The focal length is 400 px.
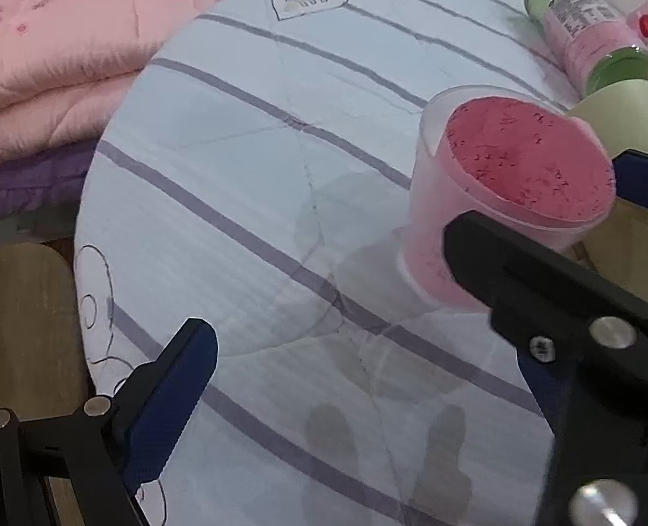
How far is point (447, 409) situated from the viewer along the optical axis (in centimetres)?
13.5

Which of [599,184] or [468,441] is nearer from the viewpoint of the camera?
[599,184]

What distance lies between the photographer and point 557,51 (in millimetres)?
237

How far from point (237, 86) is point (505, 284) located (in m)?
0.19

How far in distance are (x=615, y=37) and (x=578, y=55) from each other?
0.03m

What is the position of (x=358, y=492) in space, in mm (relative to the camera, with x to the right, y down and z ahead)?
(10, 79, 119)

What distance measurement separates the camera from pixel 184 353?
9.7 centimetres

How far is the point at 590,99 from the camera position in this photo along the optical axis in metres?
0.14

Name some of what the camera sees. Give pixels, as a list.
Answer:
- cup (502,188)

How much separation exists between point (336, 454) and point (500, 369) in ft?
0.23

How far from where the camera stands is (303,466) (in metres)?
0.12

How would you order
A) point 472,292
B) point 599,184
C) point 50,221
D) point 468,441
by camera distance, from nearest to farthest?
point 472,292, point 599,184, point 468,441, point 50,221

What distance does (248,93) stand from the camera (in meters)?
0.21

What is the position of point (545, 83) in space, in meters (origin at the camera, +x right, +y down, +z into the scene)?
(0.158, -0.126, 0.232)

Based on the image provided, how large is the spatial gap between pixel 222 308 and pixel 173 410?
2.51 inches

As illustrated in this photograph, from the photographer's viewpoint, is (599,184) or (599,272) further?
(599,272)

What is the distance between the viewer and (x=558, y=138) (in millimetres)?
123

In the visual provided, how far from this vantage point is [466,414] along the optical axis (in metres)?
0.13
